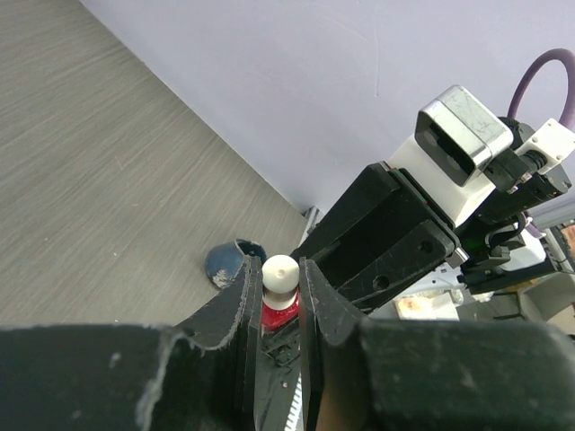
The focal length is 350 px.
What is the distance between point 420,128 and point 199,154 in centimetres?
60.3

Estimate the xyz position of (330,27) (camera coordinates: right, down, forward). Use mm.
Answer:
(75, -343, 632)

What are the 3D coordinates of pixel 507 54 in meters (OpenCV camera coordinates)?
(0.363, -0.271, 0.579)

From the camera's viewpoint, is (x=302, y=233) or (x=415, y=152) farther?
(x=302, y=233)

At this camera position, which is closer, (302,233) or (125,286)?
(125,286)

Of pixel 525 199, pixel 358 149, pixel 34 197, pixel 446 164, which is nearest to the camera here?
pixel 446 164

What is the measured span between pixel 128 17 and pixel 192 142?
0.29 metres

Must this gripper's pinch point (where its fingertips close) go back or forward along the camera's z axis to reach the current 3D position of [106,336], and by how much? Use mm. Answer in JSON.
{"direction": "back", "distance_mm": 116}

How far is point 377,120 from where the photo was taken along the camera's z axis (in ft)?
2.35

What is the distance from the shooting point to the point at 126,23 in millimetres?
733

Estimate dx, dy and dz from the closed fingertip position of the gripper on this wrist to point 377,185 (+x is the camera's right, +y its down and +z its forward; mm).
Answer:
(57, -37, 61)

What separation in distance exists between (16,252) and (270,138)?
53.2cm

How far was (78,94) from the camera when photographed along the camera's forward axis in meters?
0.60

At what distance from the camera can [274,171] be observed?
0.86 meters

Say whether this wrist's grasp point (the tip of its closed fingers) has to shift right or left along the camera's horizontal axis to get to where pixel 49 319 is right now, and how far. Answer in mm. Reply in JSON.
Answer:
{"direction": "left", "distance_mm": 302}

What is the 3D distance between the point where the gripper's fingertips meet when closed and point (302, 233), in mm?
703

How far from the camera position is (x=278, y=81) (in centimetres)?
72.4

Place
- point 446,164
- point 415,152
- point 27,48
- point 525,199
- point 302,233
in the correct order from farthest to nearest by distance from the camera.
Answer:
point 302,233
point 27,48
point 525,199
point 415,152
point 446,164

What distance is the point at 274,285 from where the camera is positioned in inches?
5.13

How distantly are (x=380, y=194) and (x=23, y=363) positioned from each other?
0.20 meters

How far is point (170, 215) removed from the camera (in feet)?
2.05

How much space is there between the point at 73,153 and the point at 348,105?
506mm

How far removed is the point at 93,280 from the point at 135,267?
0.06 m

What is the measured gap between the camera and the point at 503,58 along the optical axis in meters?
0.58

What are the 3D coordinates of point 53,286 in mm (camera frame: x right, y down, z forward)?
(-310, 92, 460)

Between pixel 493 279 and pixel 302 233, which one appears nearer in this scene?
pixel 493 279

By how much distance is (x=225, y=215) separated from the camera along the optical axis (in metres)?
0.71
